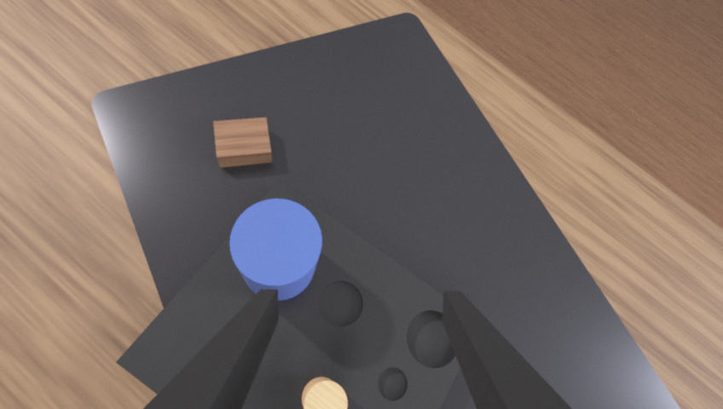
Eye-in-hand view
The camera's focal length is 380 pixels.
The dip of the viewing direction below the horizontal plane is 66 degrees.
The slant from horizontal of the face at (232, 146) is 0 degrees.
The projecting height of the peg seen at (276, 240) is 2.6 inches.
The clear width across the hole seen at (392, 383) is 0.8 inches.
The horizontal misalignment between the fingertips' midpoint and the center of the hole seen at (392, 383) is 2.4 inches.
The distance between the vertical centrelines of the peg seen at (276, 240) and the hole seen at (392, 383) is 4.6 inches.
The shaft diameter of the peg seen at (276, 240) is 2.1 inches.
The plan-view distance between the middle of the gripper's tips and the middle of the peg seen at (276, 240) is 2.3 inches.
